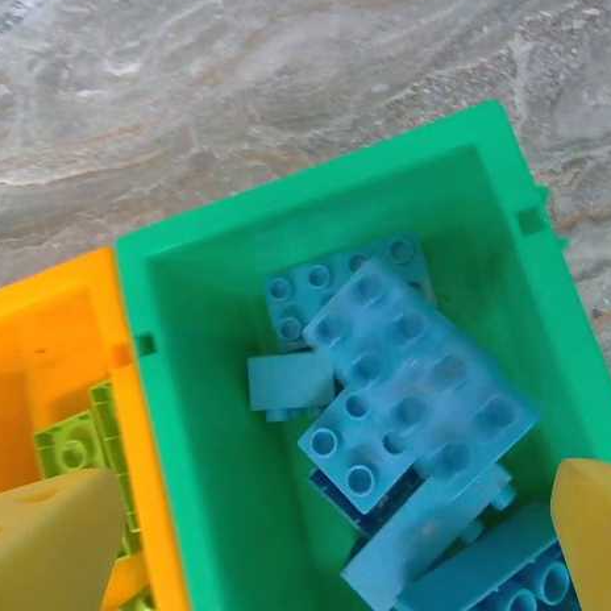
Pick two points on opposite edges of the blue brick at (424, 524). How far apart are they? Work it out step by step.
Physical size ≈ 1.9 cm
Opposite edges: (406, 503), (446, 549)
Apparent size = √((446 - 406)² + (549 - 503)²) = 61 px
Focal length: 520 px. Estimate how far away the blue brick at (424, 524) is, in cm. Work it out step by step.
Depth = focal length × physical size / apparent size = 520 × 1.9 / 61 = 16.2 cm
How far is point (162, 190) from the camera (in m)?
0.247
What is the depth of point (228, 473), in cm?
16.2
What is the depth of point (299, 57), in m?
0.240
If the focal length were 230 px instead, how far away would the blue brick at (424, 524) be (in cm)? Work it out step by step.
Depth = focal length × physical size / apparent size = 230 × 1.9 / 61 = 7.2 cm
